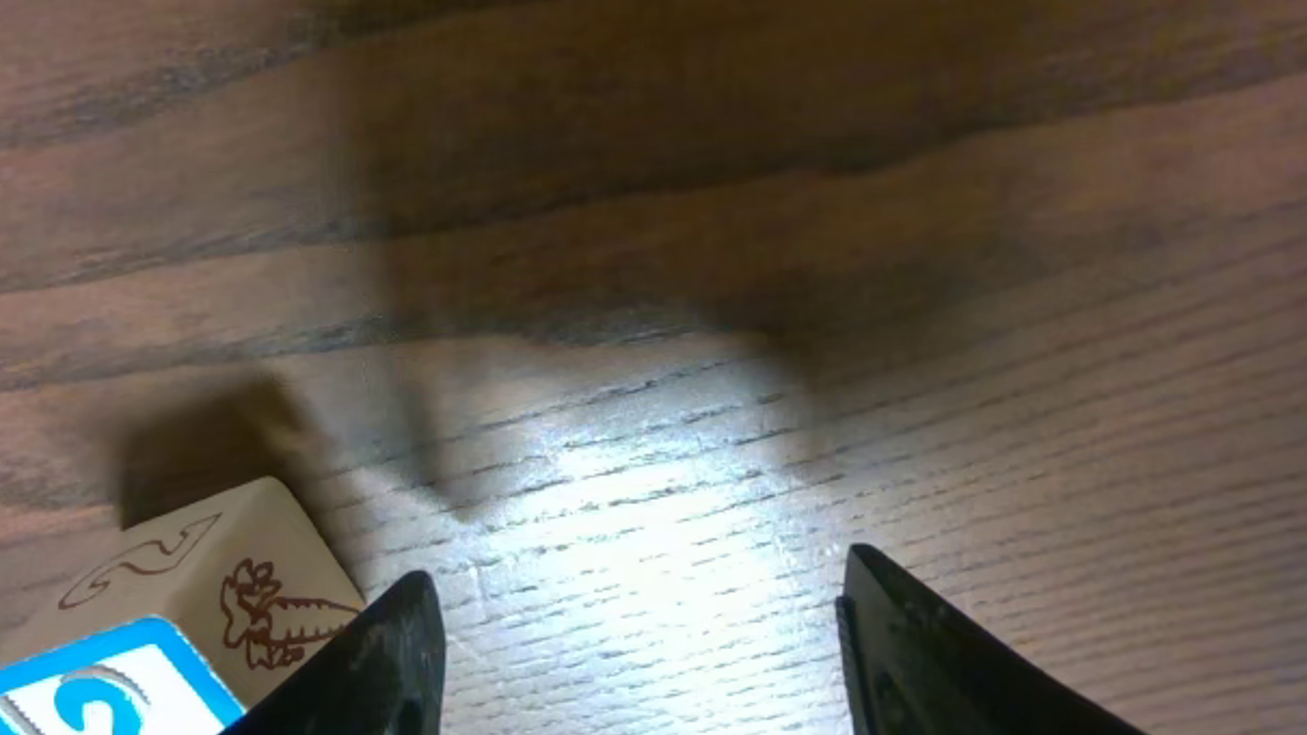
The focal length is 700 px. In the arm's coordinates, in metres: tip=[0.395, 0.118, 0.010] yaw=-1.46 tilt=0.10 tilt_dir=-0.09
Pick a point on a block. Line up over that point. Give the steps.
Block: at (169, 636)
Spot straight below the gripper: (618, 544)
Error right in the picture ≈ -0.051 m
Error up in the picture ≈ 0.008 m (as if seen from straight overhead; perspective puts the point's pixel below the landing spot)
Picture right, in the arm's axes = (cos(yaw), sin(yaw)) = (cos(-1.46), sin(-1.46)) = (0.111, -0.994)
Picture up, in the arm's axes = (-sin(yaw), cos(yaw)) = (0.994, 0.111)
Move = error right · picture right + error up · picture up = -0.051 · (0.111, -0.994) + 0.008 · (0.994, 0.111) = (0.002, 0.052) m
Target = tip + move = (0.395, 0.118) + (0.002, 0.052) = (0.397, 0.170) m
Distance to move = √(0.002² + 0.052²) = 0.052 m
Lined up to begin with (within 0.02 m)? 0.052 ≥ 0.02, so no
